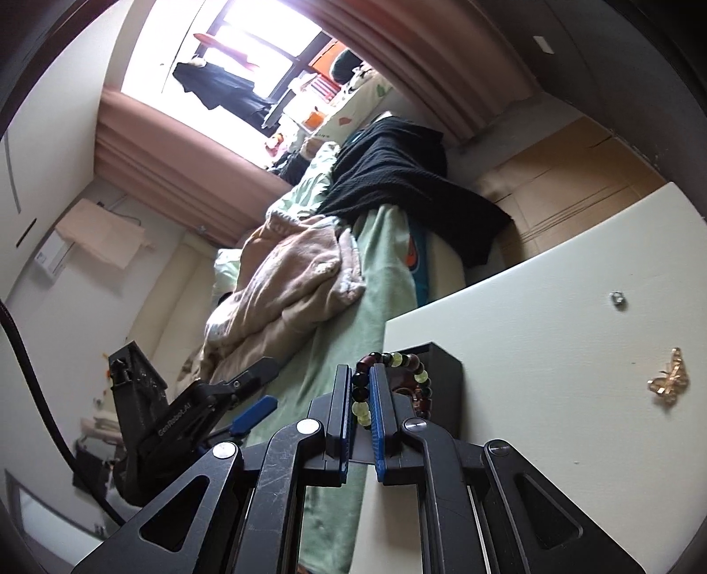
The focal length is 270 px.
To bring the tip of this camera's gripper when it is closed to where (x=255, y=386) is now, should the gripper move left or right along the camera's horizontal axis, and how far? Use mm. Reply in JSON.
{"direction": "left", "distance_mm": 76}

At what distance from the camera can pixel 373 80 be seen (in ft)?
3.629

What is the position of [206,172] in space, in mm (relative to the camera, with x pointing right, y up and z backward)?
(-1079, 940, -1562)

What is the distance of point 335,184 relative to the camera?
40.25 inches

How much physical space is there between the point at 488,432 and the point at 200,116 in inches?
92.16

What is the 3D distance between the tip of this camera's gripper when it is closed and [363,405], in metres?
0.014

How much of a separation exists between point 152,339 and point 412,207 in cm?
209.4

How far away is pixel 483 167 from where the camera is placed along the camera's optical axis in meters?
1.079

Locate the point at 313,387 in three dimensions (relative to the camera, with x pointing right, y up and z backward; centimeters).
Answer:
(-7.6, -14.7, -46.1)

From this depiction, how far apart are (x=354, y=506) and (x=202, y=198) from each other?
2196 millimetres

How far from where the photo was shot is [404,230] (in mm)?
602

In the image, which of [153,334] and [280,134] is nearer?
[153,334]

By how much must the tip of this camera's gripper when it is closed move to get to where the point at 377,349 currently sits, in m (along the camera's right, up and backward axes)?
(0.028, -0.031, -0.266)

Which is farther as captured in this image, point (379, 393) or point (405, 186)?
point (405, 186)

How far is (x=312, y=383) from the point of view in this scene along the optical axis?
471 millimetres

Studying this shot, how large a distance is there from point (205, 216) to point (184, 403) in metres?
2.249

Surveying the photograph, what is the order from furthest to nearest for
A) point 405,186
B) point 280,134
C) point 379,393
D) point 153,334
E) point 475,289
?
1. point 280,134
2. point 153,334
3. point 405,186
4. point 475,289
5. point 379,393

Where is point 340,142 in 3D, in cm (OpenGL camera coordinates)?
(-9.9, 97.2, -143.6)

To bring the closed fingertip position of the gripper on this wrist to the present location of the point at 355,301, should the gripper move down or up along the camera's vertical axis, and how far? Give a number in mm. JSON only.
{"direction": "up", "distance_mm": 41}

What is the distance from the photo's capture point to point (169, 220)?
6.623 feet

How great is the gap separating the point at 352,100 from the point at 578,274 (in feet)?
5.100

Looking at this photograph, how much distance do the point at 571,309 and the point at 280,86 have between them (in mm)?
2700

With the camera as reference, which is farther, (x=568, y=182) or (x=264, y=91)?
(x=264, y=91)

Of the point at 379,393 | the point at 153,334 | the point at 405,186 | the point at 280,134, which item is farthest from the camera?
the point at 280,134

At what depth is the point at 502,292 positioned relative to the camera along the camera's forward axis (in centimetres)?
26.4

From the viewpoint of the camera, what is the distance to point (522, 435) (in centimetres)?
17.7

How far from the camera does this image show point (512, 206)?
84.7cm
